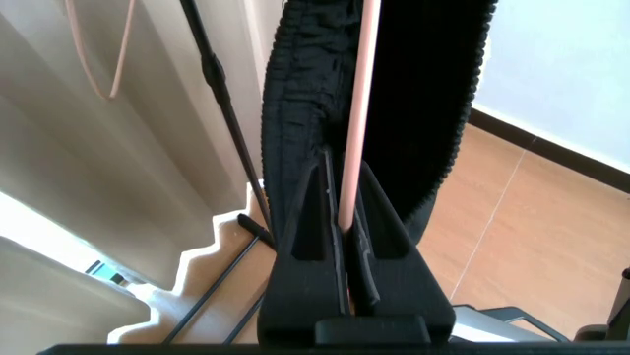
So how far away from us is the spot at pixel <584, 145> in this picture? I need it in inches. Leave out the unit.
50.2
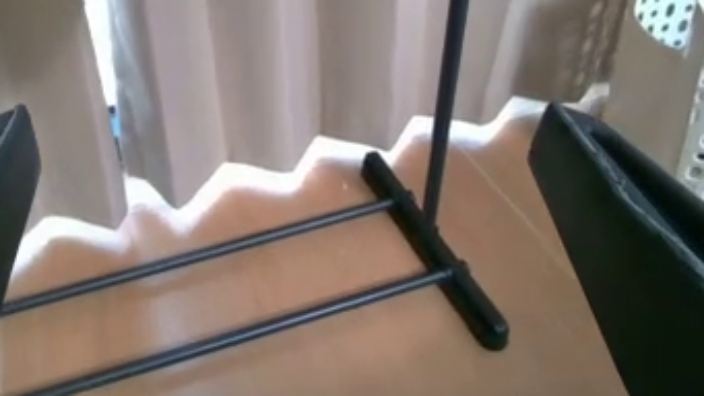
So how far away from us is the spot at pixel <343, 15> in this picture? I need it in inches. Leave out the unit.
42.0
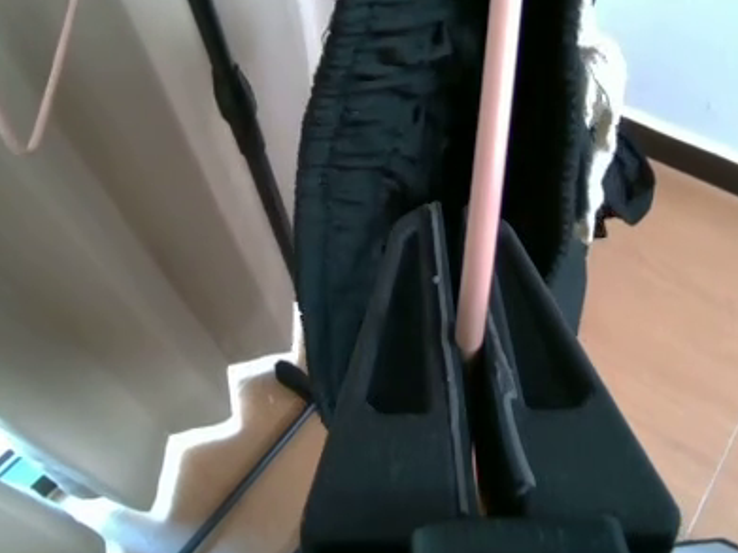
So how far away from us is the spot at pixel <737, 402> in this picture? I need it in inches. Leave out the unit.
46.1
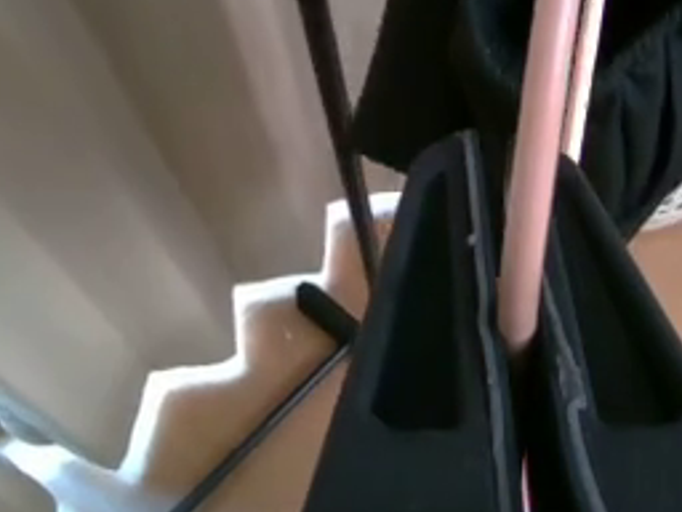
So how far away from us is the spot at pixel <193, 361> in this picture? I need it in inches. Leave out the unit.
50.0
